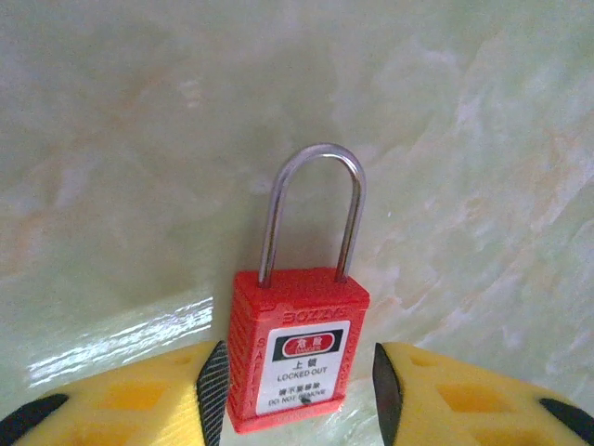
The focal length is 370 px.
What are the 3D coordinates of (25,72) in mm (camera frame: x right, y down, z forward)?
(-57, -31, 75)

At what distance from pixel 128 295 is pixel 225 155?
0.047 meters

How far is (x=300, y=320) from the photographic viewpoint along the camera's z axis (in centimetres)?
10.3

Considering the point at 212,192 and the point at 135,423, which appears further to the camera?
the point at 212,192

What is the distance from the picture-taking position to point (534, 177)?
16.1cm

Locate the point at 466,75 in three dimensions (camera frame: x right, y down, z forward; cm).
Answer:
(5.9, -5.1, 12.6)

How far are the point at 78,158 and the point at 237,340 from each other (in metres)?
0.065

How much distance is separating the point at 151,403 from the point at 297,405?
6.3cm

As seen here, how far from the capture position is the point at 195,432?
0.255 feet

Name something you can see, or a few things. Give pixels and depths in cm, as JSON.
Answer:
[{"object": "red safety padlock", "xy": [297, 359], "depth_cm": 10.8}]

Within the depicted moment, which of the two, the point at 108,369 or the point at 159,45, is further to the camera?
the point at 108,369

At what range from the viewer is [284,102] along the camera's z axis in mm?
101

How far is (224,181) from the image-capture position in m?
0.101

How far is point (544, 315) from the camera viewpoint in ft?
0.687

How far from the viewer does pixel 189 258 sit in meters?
0.105

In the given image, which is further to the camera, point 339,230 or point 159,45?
point 339,230

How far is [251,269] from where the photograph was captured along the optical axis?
0.376 feet

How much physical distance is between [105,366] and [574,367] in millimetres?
298
